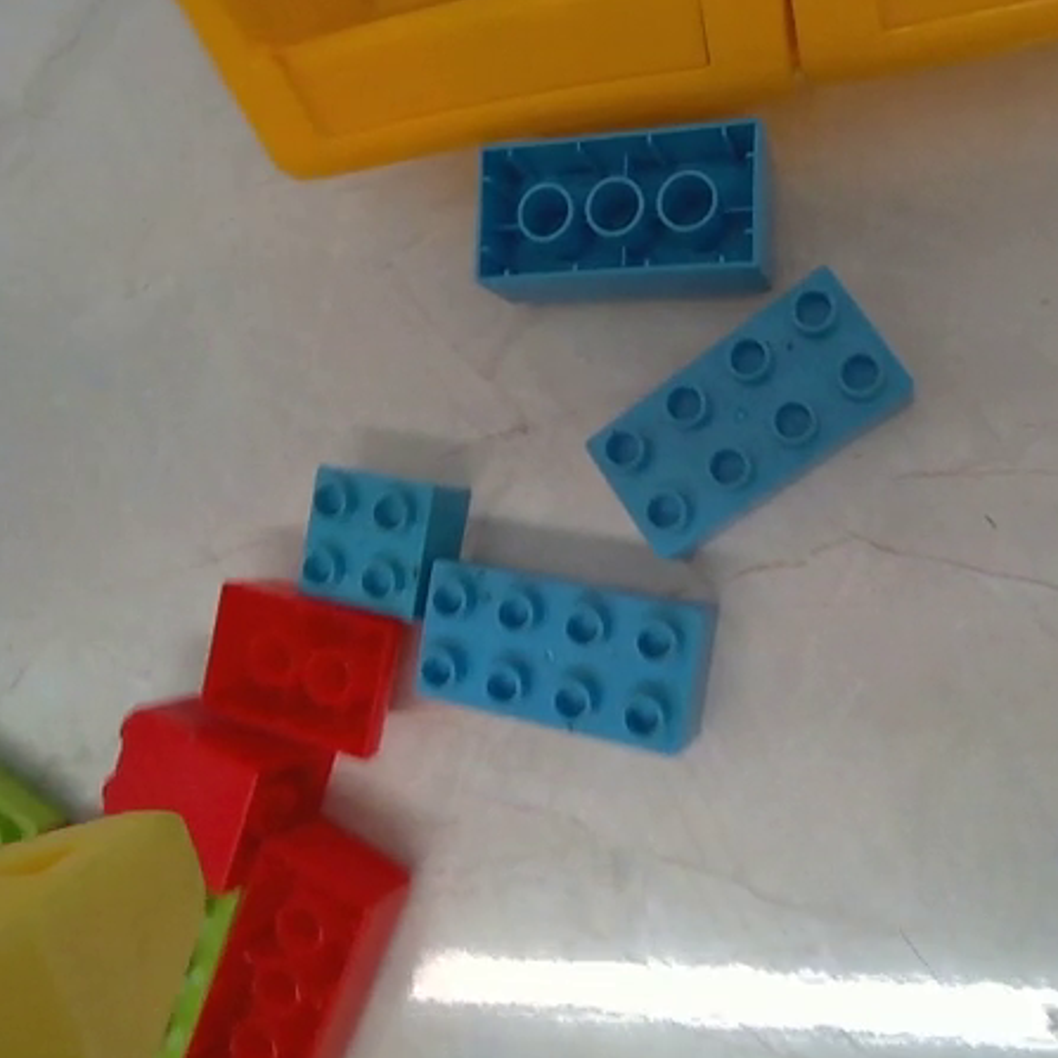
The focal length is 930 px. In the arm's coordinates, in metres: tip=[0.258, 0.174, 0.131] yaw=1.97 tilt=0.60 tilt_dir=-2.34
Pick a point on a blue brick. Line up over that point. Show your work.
Blue brick: pixel (566, 652)
Where the gripper would land: (794, 705)
Gap right in the picture ≈ -0.047 m
Gap up in the picture ≈ 0.013 m
Picture right, in the arm's axes = (cos(yaw), sin(yaw)) = (cos(1.97), sin(1.97)) = (-0.389, 0.921)
Picture up, in the arm's axes = (-sin(yaw), cos(yaw)) = (-0.921, -0.389)
Move = gap right × picture right + gap up × picture up = -0.047 × (-0.389, 0.921) + 0.013 × (-0.921, -0.389) = (0.006, -0.048) m
Goal = tip + move = (0.258, 0.174) + (0.006, -0.048) = (0.264, 0.126) m
Length of the move = √(0.006² + (-0.048)²) = 0.048 m
Lined up already (within 0.02 m)? 0.048 ≥ 0.02, so no
